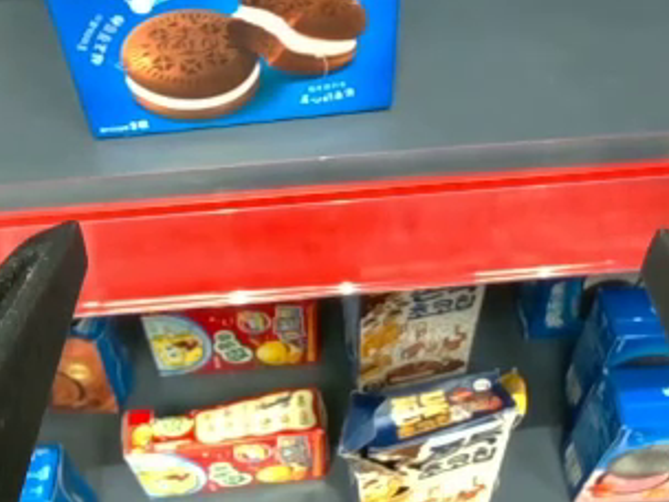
quick check: the point at (x=212, y=487) or the point at (x=9, y=124) closer to cam? Answer in JSON.
=> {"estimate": "point at (x=9, y=124)"}
How far is the point at (x=355, y=370) beyond the point at (x=527, y=164) as seen from the camera (m)? Answer in JSON.
=> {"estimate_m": 0.376}
Camera distance of the point at (x=269, y=194) (m)? Answer in JSON.
=> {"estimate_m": 0.251}
0.43 meters — is the point at (x=395, y=260) closer than that to the camera? Answer in JSON.
=> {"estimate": true}
What distance separates the point at (x=516, y=56) from the camera (m)? Answer in JSON.
=> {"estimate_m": 0.290}
How far are the point at (x=527, y=164) and the point at (x=269, y=194) from each other (m)? Answer in JSON.
=> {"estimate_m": 0.091}
